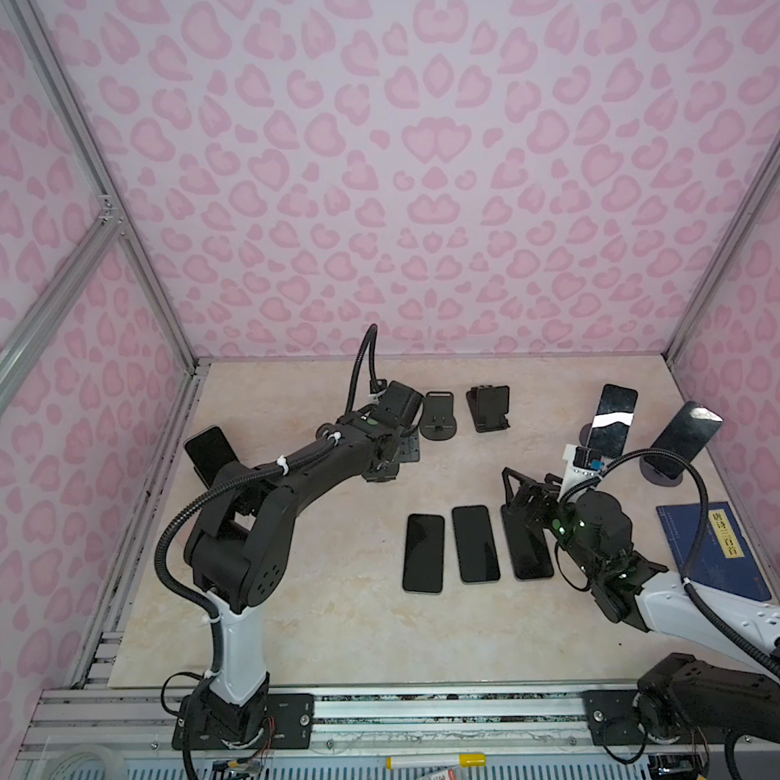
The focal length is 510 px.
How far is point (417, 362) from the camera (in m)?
1.225
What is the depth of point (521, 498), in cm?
76.5
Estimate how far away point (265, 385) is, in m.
1.196
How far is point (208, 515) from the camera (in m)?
0.523
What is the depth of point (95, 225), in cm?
89.6
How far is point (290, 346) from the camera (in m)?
1.239
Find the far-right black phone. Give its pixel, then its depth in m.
(687, 433), 0.942 m
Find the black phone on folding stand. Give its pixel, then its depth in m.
(527, 540), 1.022 m
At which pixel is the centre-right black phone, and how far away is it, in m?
(476, 540), 0.929 m
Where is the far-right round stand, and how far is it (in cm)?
(654, 475), 102.6 cm
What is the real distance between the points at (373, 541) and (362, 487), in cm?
11.3
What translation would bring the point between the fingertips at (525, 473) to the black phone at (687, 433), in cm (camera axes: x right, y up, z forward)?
32.1, 6.3, 8.0
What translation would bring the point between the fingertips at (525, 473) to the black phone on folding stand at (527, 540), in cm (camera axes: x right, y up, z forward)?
4.1, -15.9, 16.0
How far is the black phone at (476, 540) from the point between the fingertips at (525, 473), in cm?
16.7
